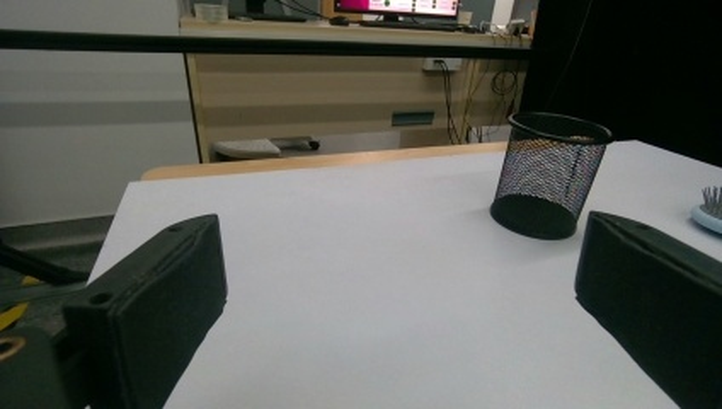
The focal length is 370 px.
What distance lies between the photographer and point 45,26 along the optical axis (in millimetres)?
1062

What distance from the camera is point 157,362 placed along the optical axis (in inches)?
2.51

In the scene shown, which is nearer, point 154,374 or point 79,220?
point 154,374

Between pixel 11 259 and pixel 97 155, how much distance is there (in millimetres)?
396

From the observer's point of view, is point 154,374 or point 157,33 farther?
point 157,33

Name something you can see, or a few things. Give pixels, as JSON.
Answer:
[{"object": "hairbrush", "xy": [707, 208]}]

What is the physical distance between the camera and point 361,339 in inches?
8.91

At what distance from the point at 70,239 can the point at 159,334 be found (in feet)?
5.45

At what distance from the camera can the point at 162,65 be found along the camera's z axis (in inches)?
47.61

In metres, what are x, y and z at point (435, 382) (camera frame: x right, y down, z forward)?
(0.040, 0.098, 0.202)

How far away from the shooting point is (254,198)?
1.257 feet

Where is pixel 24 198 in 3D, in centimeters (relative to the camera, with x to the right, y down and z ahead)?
(-114.4, -2.0, 124.4)

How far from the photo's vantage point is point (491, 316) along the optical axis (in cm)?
25.1

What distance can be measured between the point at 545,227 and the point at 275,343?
0.848ft

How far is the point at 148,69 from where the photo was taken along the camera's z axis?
47.18 inches

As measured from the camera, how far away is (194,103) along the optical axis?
51.89 inches

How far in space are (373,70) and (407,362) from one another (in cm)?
143.1
